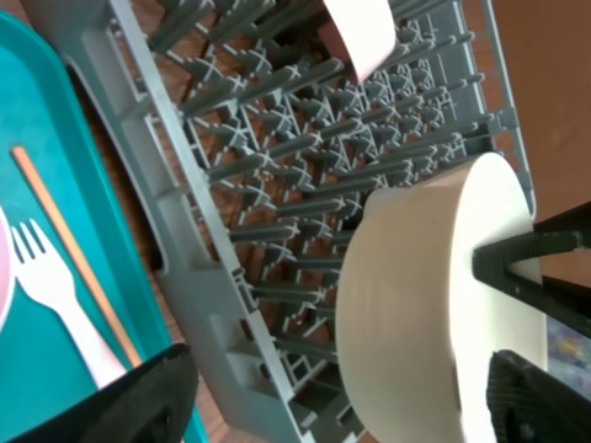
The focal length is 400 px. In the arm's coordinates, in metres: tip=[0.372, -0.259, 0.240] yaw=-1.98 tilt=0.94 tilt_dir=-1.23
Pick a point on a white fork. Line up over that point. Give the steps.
White fork: pixel (44, 277)
Where the gripper would land: (84, 300)
Offset right in the image ≈ -0.023 m
Offset up in the image ≈ 0.015 m
Image right, in the arm's axes = (cos(yaw), sin(yaw)) = (cos(-1.98), sin(-1.98)) = (-0.398, -0.917)
Image up, in the arm's axes = (-sin(yaw), cos(yaw)) = (0.917, -0.398)
Move = offset right × image right + offset up × image up = -0.023 × (-0.398, -0.917) + 0.015 × (0.917, -0.398) = (0.023, 0.015) m
New position = tip + move = (0.372, -0.259) + (0.023, 0.015) = (0.395, -0.244) m
Length of the move = √(0.023² + 0.015²) = 0.027 m
Lined up to begin with (within 0.02 m)? 0.027 ≥ 0.02, so no
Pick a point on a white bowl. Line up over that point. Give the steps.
White bowl: pixel (425, 321)
Where the gripper would land: (84, 300)
Offset right in the image ≈ 0.054 m
Offset up in the image ≈ 0.005 m (measured parallel to the ground, though from here the point appears below the landing spot)
Image right, in the arm's axes = (cos(yaw), sin(yaw)) = (cos(-1.98), sin(-1.98)) = (-0.398, -0.917)
Image up, in the arm's axes = (-sin(yaw), cos(yaw)) = (0.917, -0.398)
Move = offset right × image right + offset up × image up = 0.054 × (-0.398, -0.917) + 0.005 × (0.917, -0.398) = (-0.017, -0.052) m
New position = tip + move = (0.372, -0.259) + (-0.017, -0.052) = (0.355, -0.311) m
Length of the move = √((-0.017)² + (-0.052)²) = 0.055 m
Lined up to begin with (within 0.02 m)? 0.055 ≥ 0.02, so no
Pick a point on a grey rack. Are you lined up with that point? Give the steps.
Grey rack: pixel (241, 233)
Where the gripper would land: (84, 300)
Offset right in the image ≈ 0.099 m
Offset up in the image ≈ 0.052 m
Image right, in the arm's axes = (cos(yaw), sin(yaw)) = (cos(-1.98), sin(-1.98)) = (-0.398, -0.917)
Image up, in the arm's axes = (-sin(yaw), cos(yaw)) = (0.917, -0.398)
Move = offset right × image right + offset up × image up = 0.099 × (-0.398, -0.917) + 0.052 × (0.917, -0.398) = (0.008, -0.111) m
New position = tip + move = (0.372, -0.259) + (0.008, -0.111) = (0.380, -0.370) m
Length of the move = √(0.008² + (-0.111)²) = 0.111 m
Lined up (within 0.02 m)? 0.111 ≥ 0.02, so no
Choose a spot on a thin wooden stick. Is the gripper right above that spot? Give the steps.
Thin wooden stick: pixel (20, 155)
Where the gripper would land: (84, 300)
Offset right in the image ≈ -0.042 m
Offset up in the image ≈ 0.090 m
Image right, in the arm's axes = (cos(yaw), sin(yaw)) = (cos(-1.98), sin(-1.98)) = (-0.398, -0.917)
Image up, in the arm's axes = (-sin(yaw), cos(yaw)) = (0.917, -0.398)
Move = offset right × image right + offset up × image up = -0.042 × (-0.398, -0.917) + 0.090 × (0.917, -0.398) = (0.099, 0.003) m
New position = tip + move = (0.372, -0.259) + (0.099, 0.003) = (0.471, -0.256) m
Length of the move = √(0.099² + 0.003²) = 0.099 m
Lined up (within 0.02 m)? 0.099 ≥ 0.02, so no
